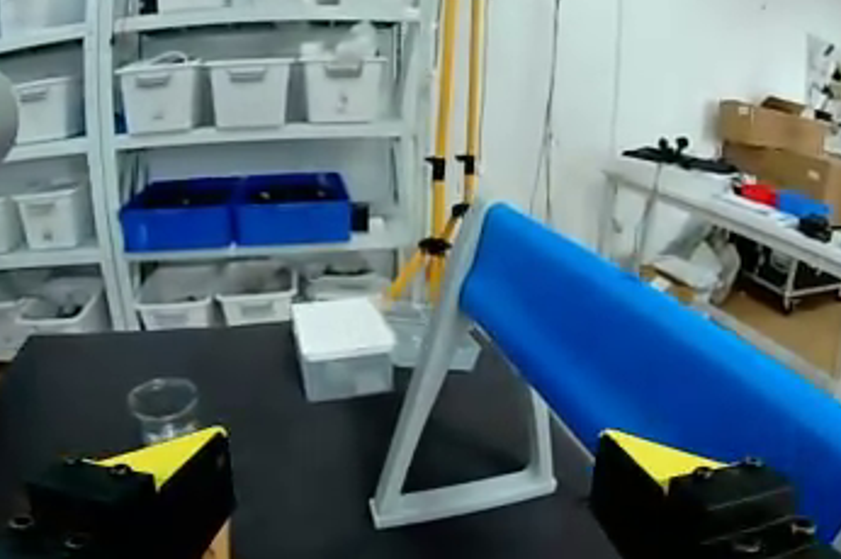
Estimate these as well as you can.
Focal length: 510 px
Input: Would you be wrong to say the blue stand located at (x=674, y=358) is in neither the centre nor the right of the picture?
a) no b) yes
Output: b)
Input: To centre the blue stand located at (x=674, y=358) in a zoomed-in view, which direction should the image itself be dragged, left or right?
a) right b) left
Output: b)
